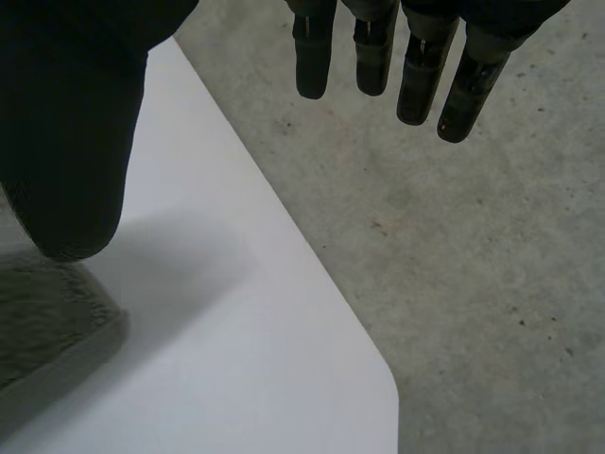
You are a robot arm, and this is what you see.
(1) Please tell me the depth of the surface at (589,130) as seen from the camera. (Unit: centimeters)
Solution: ~46.4 cm
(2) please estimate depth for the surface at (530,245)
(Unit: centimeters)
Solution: ~51.2 cm
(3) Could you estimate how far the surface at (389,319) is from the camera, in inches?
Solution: ~23.4 in
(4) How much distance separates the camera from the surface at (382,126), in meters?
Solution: ~0.532 m
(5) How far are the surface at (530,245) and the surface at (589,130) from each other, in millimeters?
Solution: ~161 mm
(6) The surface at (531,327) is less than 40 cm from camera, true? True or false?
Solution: false
